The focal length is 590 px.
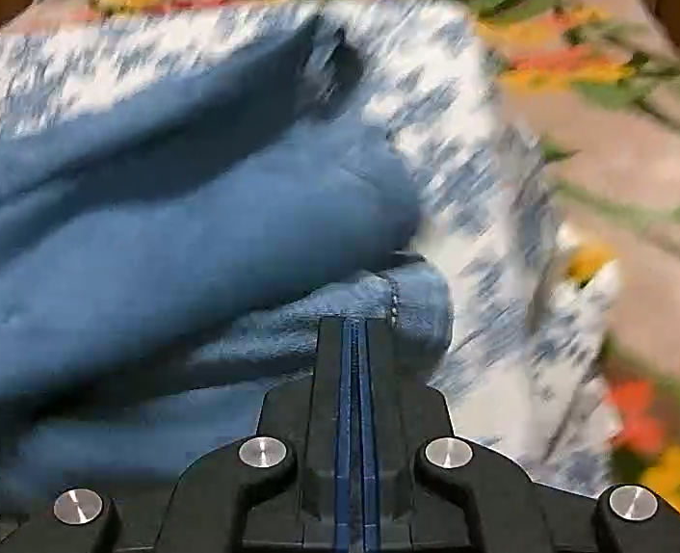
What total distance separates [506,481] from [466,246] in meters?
0.172

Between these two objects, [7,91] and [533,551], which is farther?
[7,91]

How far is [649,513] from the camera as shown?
0.224 feet

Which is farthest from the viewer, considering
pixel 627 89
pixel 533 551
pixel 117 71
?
pixel 627 89

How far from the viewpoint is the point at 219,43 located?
1.275ft

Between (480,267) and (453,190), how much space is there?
0.155ft

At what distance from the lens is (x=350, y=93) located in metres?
0.319

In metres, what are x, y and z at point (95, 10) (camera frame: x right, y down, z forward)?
(-0.554, -0.577, 1.171)

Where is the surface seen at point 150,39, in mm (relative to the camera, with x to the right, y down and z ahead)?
(-142, -171, 406)

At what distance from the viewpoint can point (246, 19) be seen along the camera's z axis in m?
0.413

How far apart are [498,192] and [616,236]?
376mm

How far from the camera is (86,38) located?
42.6 centimetres

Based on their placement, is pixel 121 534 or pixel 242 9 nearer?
pixel 121 534

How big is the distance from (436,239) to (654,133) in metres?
0.602

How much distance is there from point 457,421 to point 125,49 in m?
0.357

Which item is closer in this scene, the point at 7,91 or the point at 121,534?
the point at 121,534

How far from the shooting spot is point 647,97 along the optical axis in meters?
0.756

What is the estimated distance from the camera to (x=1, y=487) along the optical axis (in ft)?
0.491

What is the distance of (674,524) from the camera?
0.215 feet

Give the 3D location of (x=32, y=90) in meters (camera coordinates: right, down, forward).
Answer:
(-0.222, -0.126, 0.376)

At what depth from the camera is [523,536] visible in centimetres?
6.7

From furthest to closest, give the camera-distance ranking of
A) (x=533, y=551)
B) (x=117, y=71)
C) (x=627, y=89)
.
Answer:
(x=627, y=89) → (x=117, y=71) → (x=533, y=551)

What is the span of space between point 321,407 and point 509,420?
0.114 meters
